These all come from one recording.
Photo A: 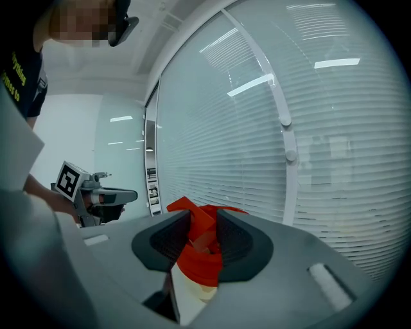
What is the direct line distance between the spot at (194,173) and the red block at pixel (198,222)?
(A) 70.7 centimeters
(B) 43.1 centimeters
(B)
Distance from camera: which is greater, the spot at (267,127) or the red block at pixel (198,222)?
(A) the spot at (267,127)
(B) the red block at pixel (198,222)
(A)
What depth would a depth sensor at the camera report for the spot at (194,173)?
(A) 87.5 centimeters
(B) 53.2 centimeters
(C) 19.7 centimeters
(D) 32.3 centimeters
(B)
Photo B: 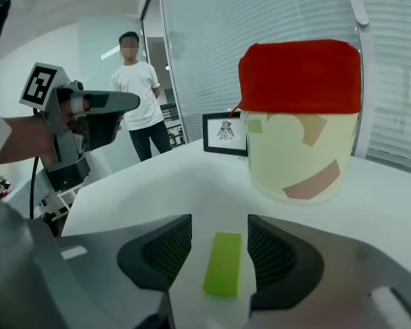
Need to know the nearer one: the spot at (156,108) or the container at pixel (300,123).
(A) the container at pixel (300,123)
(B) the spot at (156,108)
(A)
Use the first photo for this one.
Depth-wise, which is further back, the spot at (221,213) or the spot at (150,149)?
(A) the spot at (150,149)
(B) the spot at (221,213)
(A)
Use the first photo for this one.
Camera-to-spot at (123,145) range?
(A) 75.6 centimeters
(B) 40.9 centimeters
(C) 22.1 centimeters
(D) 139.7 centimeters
(D)
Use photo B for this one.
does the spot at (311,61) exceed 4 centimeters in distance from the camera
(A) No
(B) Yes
(B)
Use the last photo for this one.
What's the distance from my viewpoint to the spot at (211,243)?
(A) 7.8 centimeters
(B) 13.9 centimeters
(B)
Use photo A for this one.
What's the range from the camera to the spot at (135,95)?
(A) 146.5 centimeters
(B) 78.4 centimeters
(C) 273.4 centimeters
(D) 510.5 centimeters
(A)
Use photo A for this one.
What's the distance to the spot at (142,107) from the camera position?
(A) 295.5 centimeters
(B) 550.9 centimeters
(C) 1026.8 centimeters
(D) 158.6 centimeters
(D)
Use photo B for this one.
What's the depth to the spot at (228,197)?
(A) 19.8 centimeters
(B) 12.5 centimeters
(A)
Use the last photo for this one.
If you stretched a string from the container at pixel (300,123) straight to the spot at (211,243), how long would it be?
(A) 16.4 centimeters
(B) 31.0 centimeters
(A)
